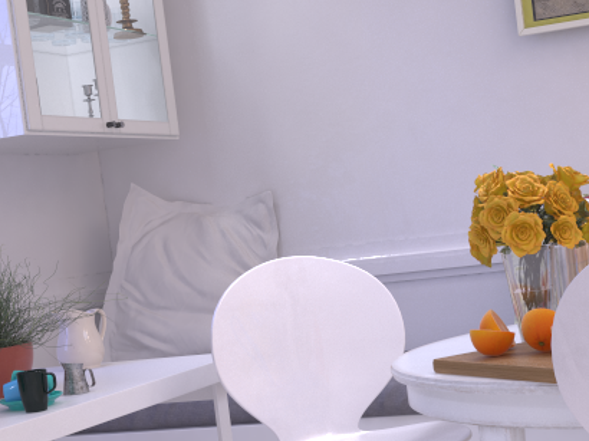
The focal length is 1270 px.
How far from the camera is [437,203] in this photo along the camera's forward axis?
4.00m

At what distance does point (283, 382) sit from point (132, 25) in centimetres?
167

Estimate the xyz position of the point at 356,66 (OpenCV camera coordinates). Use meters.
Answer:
(0.20, -0.49, 4.09)

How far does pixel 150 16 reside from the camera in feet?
13.6

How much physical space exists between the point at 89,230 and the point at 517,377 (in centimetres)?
267

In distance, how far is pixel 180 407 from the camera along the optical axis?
3.56 metres

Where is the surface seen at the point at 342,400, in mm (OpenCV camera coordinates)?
(106, 393, 2779)

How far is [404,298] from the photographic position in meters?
4.06

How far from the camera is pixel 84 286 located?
431cm

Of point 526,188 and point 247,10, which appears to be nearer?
point 526,188

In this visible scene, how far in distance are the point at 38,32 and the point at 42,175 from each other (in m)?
0.73

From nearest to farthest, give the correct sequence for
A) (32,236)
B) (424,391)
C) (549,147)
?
(424,391) → (549,147) → (32,236)

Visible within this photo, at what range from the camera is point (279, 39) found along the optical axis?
4201 millimetres

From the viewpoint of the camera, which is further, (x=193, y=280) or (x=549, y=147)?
(x=193, y=280)

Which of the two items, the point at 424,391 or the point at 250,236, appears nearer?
the point at 424,391

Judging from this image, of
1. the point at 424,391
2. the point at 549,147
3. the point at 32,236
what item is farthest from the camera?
the point at 32,236

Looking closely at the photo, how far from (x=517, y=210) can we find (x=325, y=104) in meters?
1.98

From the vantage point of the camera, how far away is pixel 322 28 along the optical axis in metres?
4.14

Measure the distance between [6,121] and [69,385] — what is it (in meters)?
1.09

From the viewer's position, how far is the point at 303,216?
419 centimetres

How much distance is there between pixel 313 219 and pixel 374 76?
50 centimetres

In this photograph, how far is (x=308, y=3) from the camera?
13.6 feet

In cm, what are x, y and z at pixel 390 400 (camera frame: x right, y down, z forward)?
(25, 46, 327)
